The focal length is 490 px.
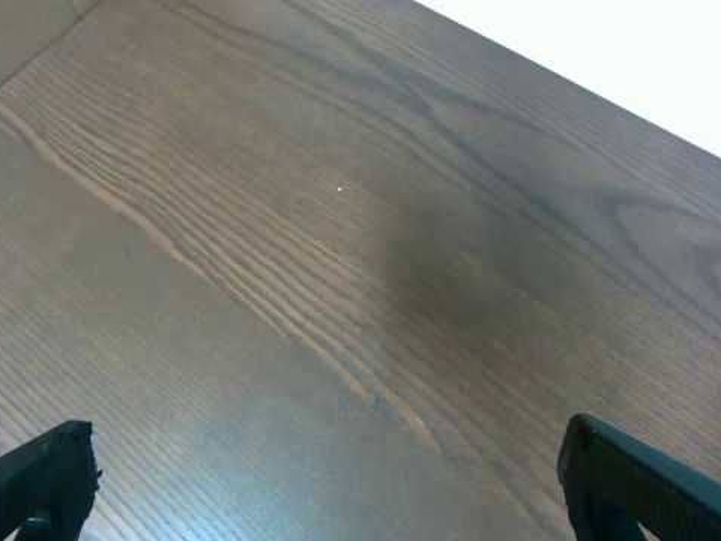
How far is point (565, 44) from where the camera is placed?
452 millimetres

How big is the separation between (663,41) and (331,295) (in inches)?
12.93

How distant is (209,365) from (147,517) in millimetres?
111

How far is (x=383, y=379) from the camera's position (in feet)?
1.216

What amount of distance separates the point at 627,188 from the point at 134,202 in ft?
1.411

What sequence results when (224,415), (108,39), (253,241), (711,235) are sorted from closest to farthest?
(224,415) < (253,241) < (711,235) < (108,39)

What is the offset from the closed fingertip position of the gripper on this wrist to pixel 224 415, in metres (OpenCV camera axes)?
(-0.091, 0.073, 0.258)

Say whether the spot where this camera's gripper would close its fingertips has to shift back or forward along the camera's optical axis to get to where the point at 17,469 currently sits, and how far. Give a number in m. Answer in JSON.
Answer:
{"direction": "back", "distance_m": 0.025}

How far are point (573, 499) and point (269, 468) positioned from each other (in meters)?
0.282

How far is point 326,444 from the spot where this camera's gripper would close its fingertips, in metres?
0.272

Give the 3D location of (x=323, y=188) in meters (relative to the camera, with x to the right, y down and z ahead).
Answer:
(-0.033, -0.071, 0.425)

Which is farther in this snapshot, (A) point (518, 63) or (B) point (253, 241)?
(A) point (518, 63)

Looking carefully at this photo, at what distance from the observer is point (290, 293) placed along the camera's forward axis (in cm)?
38.9

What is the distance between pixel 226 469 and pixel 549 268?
29.7cm

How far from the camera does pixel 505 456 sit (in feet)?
1.174

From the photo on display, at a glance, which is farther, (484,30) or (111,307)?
(484,30)

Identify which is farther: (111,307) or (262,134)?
(262,134)

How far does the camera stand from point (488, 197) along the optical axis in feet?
1.420

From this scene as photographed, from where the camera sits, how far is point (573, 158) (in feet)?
1.485

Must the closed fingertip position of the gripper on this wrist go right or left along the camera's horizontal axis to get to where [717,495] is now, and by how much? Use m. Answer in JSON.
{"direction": "right", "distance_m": 0.056}

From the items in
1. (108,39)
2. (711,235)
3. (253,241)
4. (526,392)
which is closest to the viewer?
(526,392)

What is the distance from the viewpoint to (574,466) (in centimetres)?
9.6

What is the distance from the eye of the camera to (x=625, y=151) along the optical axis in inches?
18.06

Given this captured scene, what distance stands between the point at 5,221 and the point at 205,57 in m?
0.240

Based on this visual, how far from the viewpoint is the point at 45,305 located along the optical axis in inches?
14.60

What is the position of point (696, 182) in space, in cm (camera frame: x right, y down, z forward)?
(29.3, -7.7, 45.1)

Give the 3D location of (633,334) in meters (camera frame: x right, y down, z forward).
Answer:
(0.211, 0.050, 0.398)
